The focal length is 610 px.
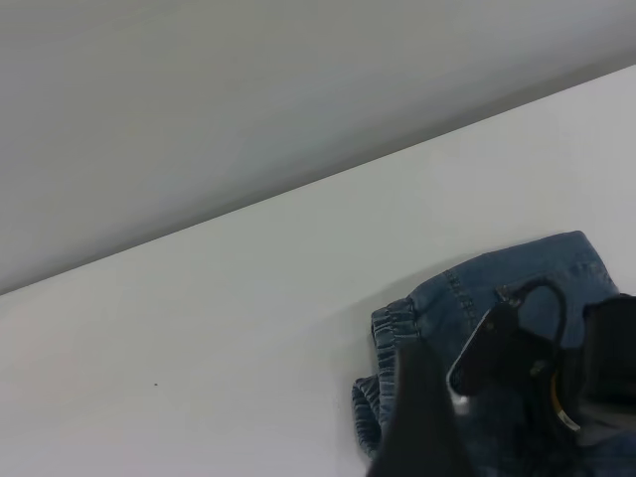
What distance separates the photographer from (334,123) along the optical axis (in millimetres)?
650

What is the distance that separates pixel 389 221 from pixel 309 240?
0.276 feet

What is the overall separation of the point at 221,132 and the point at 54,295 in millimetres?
246

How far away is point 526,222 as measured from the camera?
585mm

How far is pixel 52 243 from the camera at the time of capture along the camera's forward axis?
2.128ft

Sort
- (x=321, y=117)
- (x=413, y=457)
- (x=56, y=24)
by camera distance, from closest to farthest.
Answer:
(x=413, y=457), (x=56, y=24), (x=321, y=117)

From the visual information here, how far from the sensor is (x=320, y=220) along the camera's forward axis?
640 mm

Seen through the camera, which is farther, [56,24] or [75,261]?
[75,261]

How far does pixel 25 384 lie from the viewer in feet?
1.91

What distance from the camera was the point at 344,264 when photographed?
1.971 ft

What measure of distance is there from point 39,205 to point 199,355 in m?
0.22

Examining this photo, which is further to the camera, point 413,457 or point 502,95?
point 502,95

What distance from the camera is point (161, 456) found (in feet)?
1.72

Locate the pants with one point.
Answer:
(517, 273)

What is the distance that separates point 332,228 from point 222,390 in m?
0.20

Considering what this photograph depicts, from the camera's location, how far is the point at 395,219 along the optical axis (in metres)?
0.62

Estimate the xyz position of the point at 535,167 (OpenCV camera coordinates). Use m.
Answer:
(0.216, -0.081, 0.628)

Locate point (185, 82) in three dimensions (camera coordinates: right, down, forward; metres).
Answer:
(-0.121, -0.143, 0.534)
